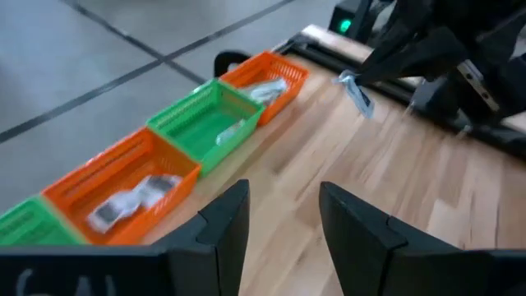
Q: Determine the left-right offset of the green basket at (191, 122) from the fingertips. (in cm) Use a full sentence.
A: The left-right offset of the green basket at (191, 122) with respect to the end effector is 13.7 centimetres to the left.
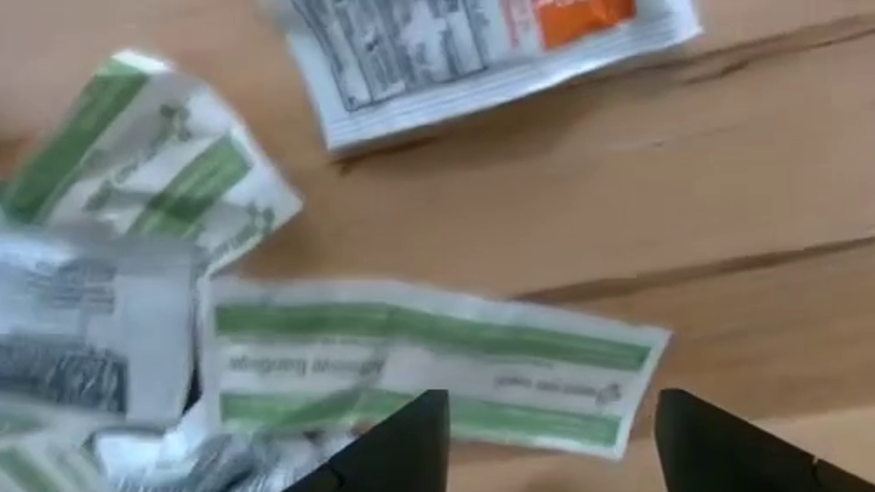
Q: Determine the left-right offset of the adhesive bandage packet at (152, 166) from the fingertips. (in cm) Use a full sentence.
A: The left-right offset of the adhesive bandage packet at (152, 166) with respect to the end effector is 6.6 centimetres to the left.
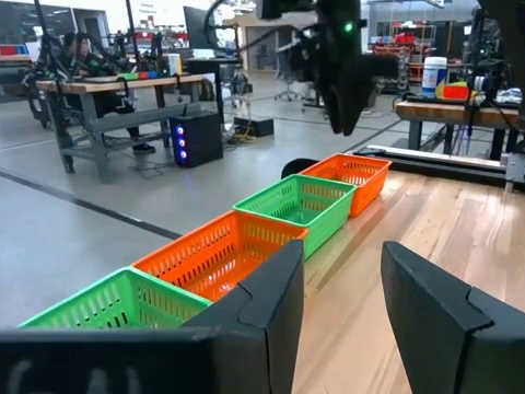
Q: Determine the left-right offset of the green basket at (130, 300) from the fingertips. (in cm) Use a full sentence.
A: The left-right offset of the green basket at (130, 300) with respect to the end effector is 18.1 centimetres to the left.
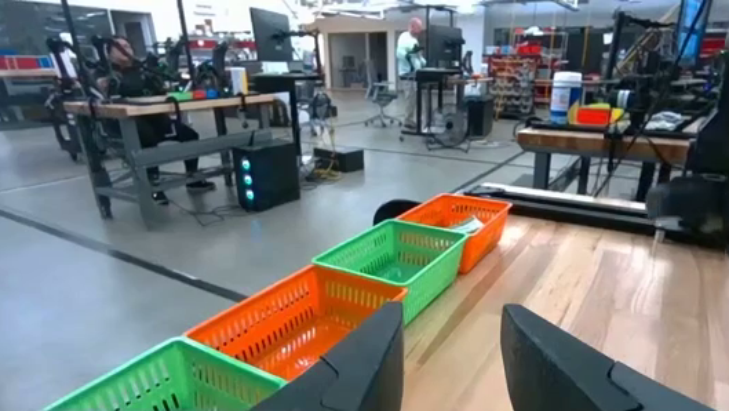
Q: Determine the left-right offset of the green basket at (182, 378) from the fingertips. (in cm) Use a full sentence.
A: The left-right offset of the green basket at (182, 378) with respect to the end effector is 18.2 centimetres to the left.
